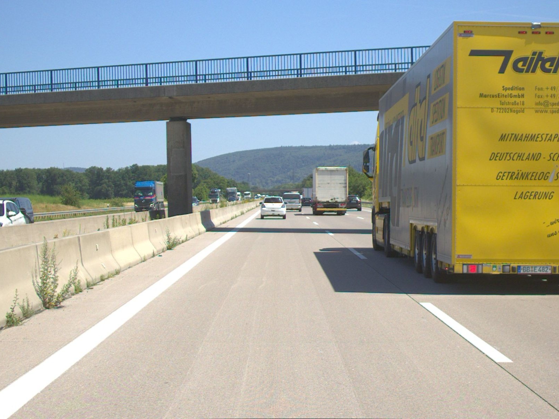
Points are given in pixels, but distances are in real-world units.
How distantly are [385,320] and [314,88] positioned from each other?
35845 millimetres

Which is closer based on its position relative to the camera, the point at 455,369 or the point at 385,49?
the point at 455,369

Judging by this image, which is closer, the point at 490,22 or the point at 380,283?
the point at 490,22

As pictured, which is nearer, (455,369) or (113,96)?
(455,369)

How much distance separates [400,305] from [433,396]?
7371mm

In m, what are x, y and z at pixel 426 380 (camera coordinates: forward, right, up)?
(9.82, 1.21, -1.39)

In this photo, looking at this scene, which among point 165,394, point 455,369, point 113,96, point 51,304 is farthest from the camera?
point 113,96

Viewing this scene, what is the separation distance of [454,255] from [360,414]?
34.7 ft

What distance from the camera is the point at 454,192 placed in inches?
745

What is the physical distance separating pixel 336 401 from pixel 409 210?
1773cm

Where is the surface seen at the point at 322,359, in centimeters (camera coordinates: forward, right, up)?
(1102, 39, -137)

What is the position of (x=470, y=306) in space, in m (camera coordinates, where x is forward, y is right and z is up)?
(16.21, 2.58, -1.31)

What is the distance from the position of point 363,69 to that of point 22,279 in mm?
34954

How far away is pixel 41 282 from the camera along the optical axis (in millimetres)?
15884

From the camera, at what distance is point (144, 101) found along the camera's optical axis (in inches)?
2103

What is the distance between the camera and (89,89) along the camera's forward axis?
5305cm

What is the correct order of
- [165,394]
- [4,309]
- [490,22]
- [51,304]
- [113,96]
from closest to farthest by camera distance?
1. [165,394]
2. [4,309]
3. [51,304]
4. [490,22]
5. [113,96]

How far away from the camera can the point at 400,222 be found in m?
28.1

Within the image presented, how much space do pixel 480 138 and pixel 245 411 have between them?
30.8 feet

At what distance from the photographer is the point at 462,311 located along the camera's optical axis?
15550 mm

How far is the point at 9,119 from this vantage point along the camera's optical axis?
2219 inches

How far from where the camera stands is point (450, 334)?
13.1 metres

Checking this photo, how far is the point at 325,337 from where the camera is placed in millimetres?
12819
